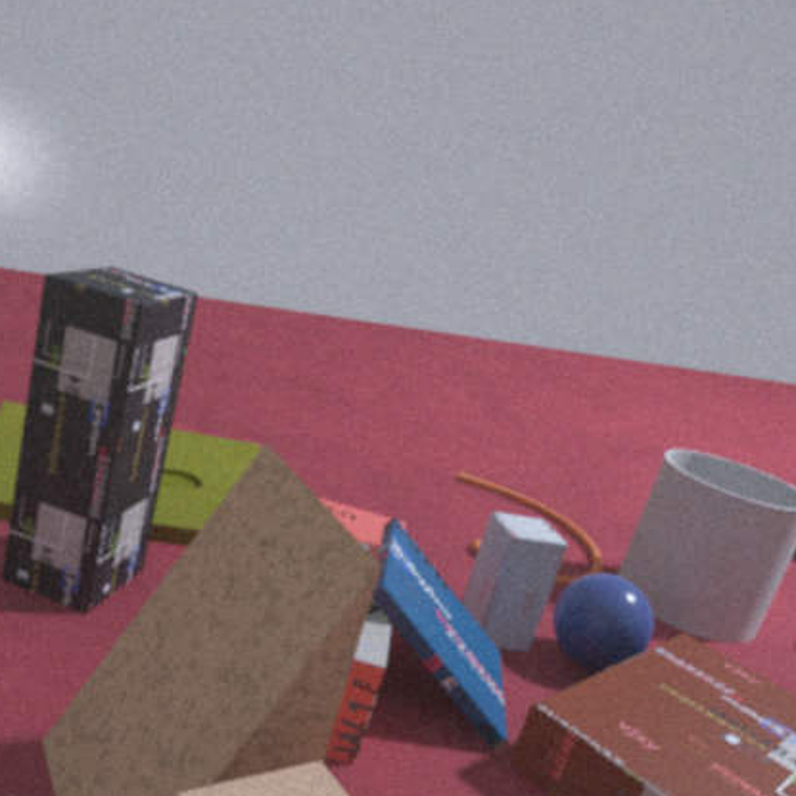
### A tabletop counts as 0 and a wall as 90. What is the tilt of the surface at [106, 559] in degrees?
89°

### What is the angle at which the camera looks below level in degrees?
14°

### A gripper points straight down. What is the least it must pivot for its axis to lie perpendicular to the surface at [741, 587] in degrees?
90°

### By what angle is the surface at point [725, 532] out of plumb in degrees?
0°

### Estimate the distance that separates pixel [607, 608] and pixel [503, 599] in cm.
4.3 cm

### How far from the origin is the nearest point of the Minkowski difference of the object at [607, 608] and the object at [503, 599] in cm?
0.7 cm

